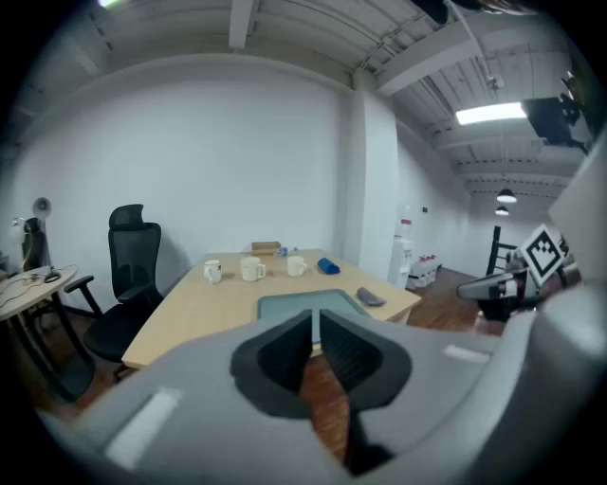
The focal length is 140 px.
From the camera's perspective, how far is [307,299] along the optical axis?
492 millimetres

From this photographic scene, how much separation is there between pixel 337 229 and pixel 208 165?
130.9cm

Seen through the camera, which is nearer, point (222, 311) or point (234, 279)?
point (222, 311)

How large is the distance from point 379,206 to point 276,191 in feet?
3.323

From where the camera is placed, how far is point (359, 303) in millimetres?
482

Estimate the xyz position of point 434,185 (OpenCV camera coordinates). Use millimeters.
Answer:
(2837, -1233, 2428)

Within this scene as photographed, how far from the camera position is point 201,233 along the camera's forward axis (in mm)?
966

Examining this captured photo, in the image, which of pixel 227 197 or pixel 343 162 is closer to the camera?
pixel 227 197

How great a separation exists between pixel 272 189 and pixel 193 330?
1.087m

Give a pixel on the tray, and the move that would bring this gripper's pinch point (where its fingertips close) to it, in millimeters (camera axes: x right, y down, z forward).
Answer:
[285,308], offset (-79, 166, 320)

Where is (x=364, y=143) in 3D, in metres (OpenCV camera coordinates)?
(0.562, -0.952, 1.185)

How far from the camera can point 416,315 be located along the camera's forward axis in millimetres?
1469

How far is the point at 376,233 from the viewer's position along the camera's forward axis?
1370 millimetres

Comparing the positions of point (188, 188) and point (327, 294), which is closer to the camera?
point (327, 294)

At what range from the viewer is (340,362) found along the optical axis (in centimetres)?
7.7

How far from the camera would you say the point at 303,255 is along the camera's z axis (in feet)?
3.668

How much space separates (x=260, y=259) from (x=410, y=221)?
6.161 ft

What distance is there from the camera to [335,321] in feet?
0.276
